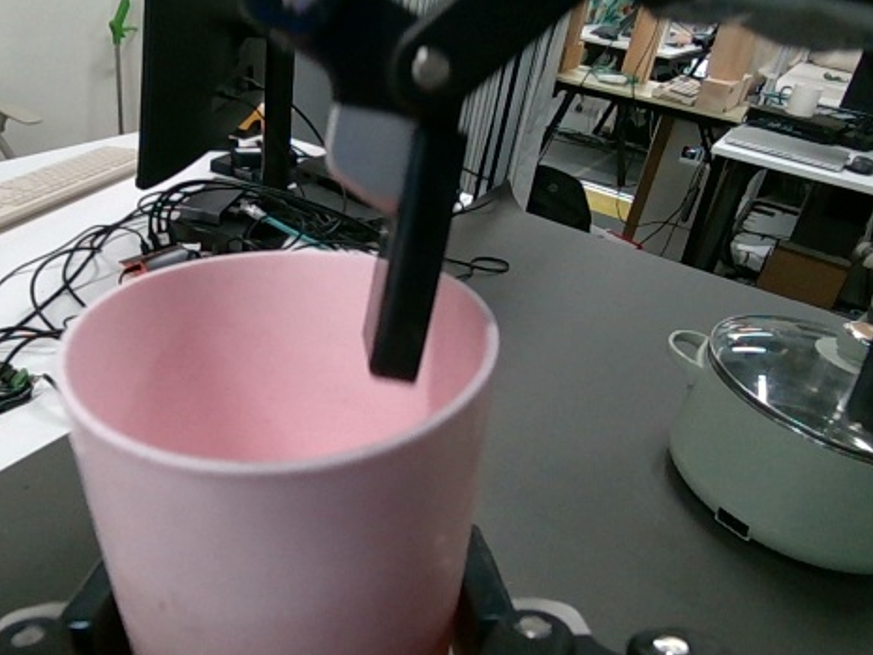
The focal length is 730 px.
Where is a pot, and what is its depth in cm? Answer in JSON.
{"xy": [766, 447], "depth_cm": 60.9}
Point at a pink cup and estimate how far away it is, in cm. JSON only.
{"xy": [282, 494], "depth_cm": 8.1}
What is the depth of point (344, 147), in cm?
11.8
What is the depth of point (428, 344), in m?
0.131
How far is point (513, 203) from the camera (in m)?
1.363
